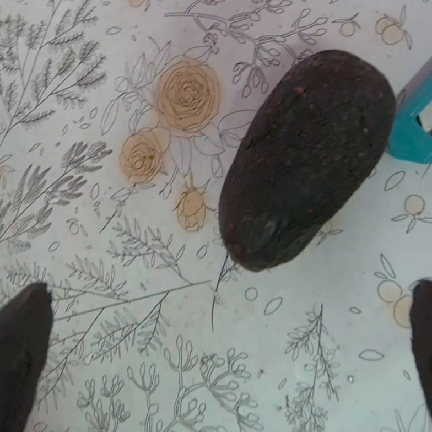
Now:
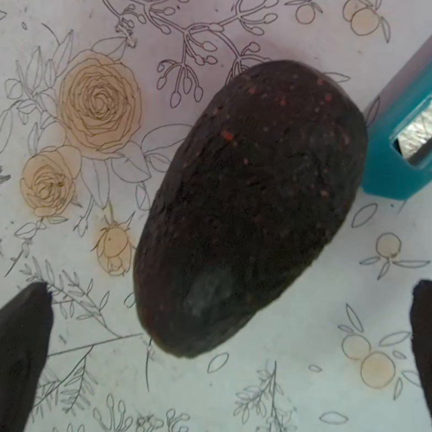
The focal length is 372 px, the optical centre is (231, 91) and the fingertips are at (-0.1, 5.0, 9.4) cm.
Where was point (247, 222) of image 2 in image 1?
[311, 148]
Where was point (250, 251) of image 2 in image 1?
[313, 170]
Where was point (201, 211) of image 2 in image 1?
[280, 141]
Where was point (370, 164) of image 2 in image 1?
[398, 134]
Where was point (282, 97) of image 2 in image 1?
[336, 67]
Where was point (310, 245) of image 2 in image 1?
[355, 169]
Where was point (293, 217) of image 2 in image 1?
[344, 146]
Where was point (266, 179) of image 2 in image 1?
[326, 119]
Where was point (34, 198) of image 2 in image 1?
[130, 168]
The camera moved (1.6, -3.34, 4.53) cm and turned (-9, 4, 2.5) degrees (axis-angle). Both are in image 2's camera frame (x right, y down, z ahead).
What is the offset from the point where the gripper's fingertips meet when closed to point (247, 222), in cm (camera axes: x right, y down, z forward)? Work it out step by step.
In image 1: (311, 148)
Lens distortion: small
With the camera's turn undone = (311, 148) rotated by (9, -4, -2.5) degrees = (285, 86)
Parallax in y = 86 − 222 = -136 px
Pixels from centre = 86 − 91 = -5 px
Depth = (focal length × move down − pixels from centre × move ahead) ÷ parallax = (372 × (-3.34) − (-5) × 4.53) ÷ (-136) = (-1242.48 − (-22.65)) ÷ (-136) = -1219.83 ÷ (-136) = 9.0 cm
Right of the camera ≈ 0.4 cm
Down from the camera ≈ 3.0 cm
From the fingertips = (right, down, depth) − fingertips = (0.4, 3.0, 9.0) − (-0.1, 5.0, 9.4) = (0.5, -2.0, -0.4) cm
Is that point where the fingertips would close? no
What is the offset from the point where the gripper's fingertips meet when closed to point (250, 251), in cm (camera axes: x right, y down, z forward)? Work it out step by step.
In image 1: (313, 170)
Lens distortion: small
With the camera's turn undone = (313, 170) rotated by (9, -4, -2.5) degrees = (287, 107)
Parallax in y = 107 − 251 = -144 px
Pixels from centre = 107 − 91 = 16 px
Depth = (focal length × move down − pixels from centre × move ahead) ÷ parallax = (372 × (-3.34) − 16 × 4.53) ÷ (-144) = (-1242.48 − 72.48) ÷ (-144) = -1314.96 ÷ (-144) = 9.1 cm
Right of the camera ≈ 0.5 cm
Down from the camera ≈ 3.7 cm
From the fingertips = (right, down, depth) − fingertips = (0.5, 3.7, 9.1) − (-0.1, 5.0, 9.4) = (0.6, -1.3, -0.3) cm
Is that point where the fingertips would close? maybe
